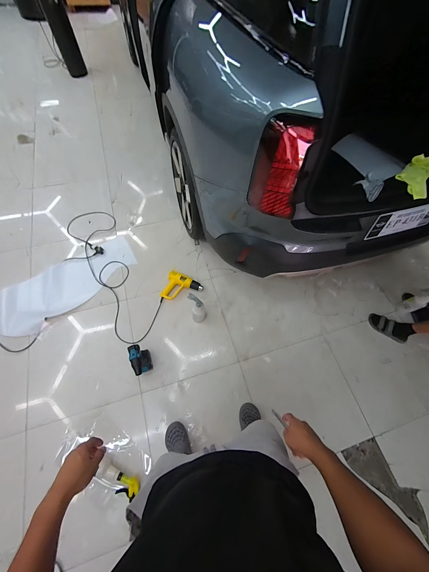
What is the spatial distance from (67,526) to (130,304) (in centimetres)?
104.9

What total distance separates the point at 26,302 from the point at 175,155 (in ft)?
4.38

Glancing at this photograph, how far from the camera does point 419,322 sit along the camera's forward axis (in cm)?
133.9

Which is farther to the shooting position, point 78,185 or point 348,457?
point 78,185

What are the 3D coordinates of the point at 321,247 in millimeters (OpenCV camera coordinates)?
(526, -187, 1079)

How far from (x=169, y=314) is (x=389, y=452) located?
1.45 meters

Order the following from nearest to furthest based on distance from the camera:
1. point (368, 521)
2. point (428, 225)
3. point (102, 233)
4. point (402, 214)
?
point (368, 521) < point (402, 214) < point (428, 225) < point (102, 233)

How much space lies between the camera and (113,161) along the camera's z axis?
188.0 cm

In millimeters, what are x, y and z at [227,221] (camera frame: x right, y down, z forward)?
(67, -335, 1135)

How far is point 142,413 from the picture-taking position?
4.047 feet

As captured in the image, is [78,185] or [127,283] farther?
[78,185]

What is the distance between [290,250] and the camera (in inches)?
44.46

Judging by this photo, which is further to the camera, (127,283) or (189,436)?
(127,283)

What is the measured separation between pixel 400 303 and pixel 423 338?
265 mm

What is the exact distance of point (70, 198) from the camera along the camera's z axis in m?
1.77

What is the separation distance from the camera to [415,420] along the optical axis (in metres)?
1.24

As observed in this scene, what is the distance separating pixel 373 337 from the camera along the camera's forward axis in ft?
4.70

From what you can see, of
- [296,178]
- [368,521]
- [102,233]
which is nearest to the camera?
[368,521]

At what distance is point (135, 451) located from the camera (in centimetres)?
114.7

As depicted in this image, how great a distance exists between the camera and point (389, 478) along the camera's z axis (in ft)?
3.74

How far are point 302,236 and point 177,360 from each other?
1.00 meters

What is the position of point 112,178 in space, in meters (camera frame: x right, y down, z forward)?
(-0.852, -0.894, 1.836)

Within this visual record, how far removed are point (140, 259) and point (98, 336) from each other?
1.952 ft
